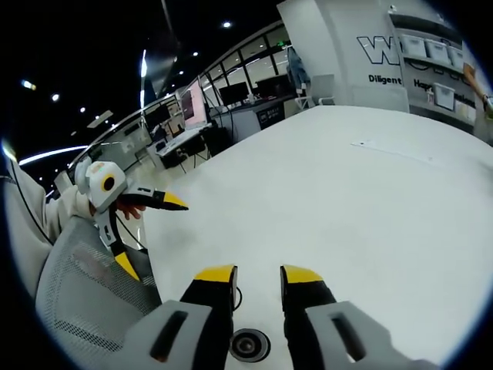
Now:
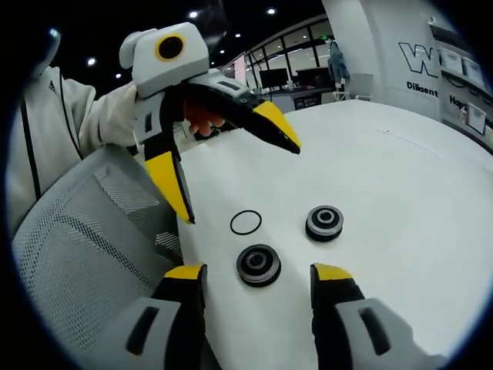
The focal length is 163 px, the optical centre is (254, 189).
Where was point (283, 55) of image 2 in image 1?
[242, 68]
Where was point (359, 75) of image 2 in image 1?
[319, 77]
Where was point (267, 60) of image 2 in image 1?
[226, 75]
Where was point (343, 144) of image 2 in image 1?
[316, 174]
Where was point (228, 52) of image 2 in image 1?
[186, 72]
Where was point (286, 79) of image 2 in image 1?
[246, 93]
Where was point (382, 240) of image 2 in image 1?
[366, 296]
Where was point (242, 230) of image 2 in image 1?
hidden
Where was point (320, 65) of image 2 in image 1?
[278, 72]
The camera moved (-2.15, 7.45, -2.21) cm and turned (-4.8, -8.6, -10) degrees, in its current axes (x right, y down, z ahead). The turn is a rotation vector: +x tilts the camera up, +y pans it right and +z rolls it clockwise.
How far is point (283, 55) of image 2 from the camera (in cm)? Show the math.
In image 1: (242, 68)
Lens distortion: too large to triangulate
Estimated depth ≈ 332.7 cm
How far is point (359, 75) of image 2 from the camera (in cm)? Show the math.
In image 1: (319, 77)
Lens distortion: too large to triangulate
Estimated depth ≈ 150.1 cm
